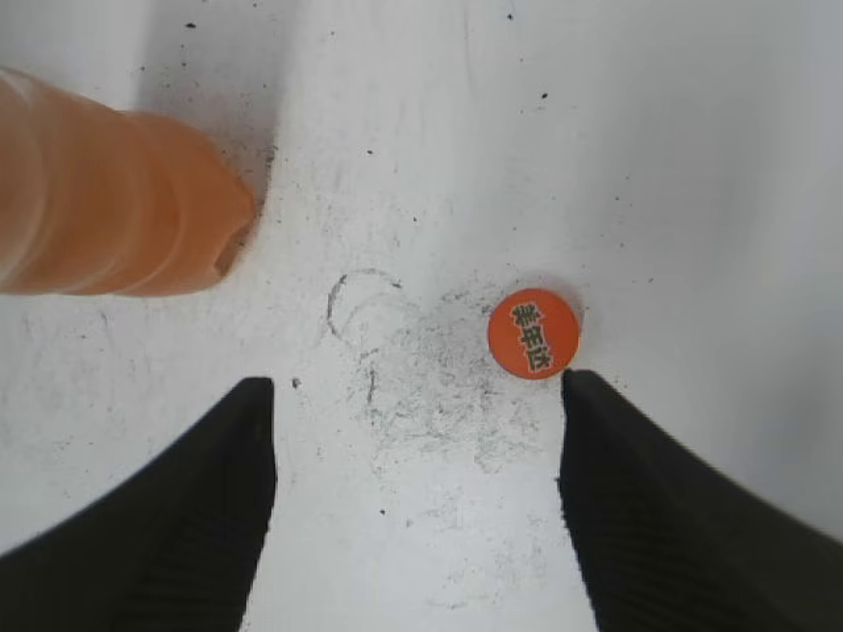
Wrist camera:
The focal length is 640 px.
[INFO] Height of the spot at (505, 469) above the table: 0 millimetres.
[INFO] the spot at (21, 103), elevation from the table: 102 millimetres.
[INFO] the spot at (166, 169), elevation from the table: 56 millimetres.
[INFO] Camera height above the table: 219 millimetres.
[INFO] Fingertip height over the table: 102 millimetres.
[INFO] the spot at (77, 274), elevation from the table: 83 millimetres.
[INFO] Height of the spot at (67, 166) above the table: 94 millimetres.
